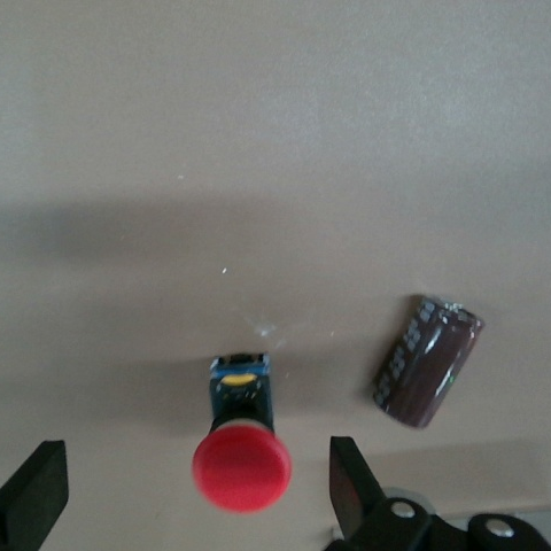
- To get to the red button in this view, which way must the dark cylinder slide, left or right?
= left
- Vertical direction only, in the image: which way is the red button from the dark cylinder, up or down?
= down
